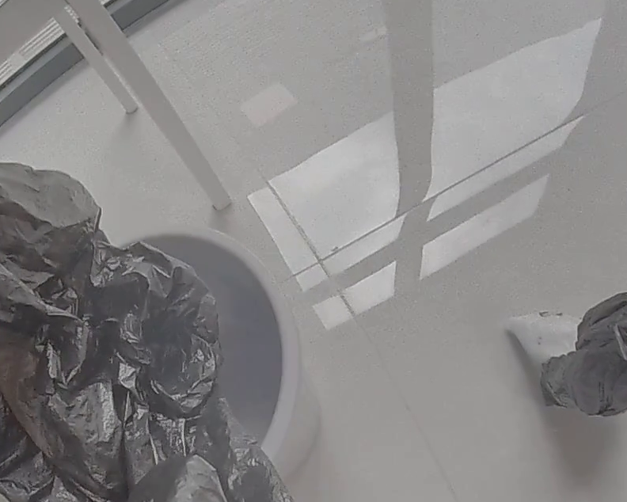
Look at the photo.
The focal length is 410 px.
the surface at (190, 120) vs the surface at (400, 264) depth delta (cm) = 22.3
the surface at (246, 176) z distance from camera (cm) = 63.7
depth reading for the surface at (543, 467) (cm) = 37.3
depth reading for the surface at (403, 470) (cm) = 39.5
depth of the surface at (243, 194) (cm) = 62.1
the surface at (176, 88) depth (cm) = 80.3
